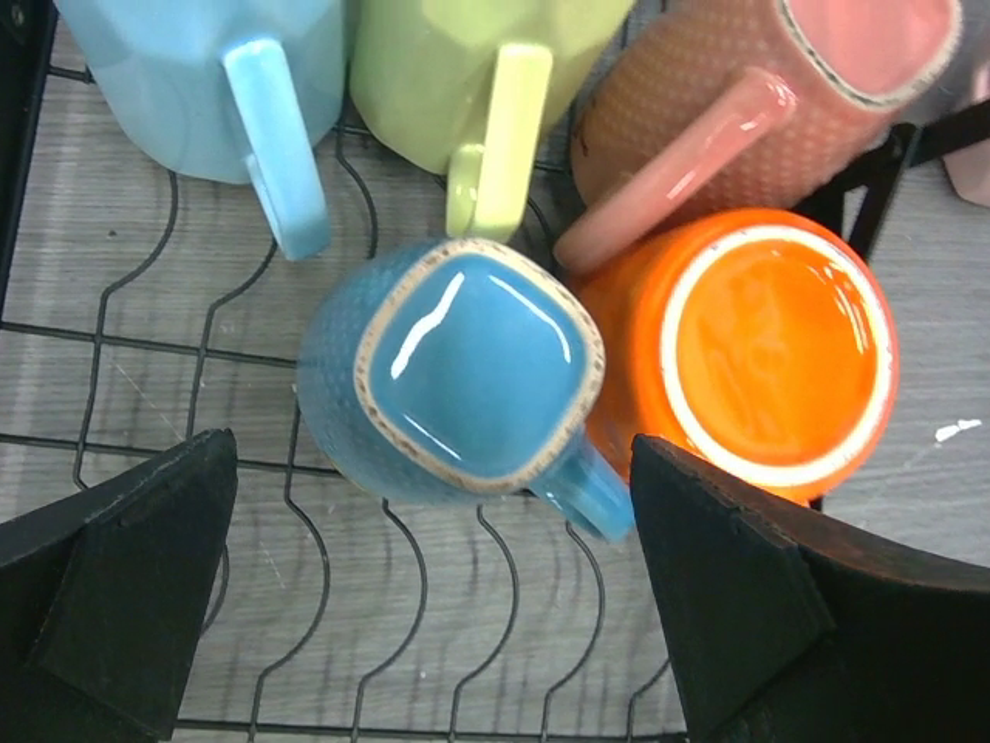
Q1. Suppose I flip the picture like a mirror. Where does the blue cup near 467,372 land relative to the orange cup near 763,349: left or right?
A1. right

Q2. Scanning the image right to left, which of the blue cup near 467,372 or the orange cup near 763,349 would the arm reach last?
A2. the blue cup

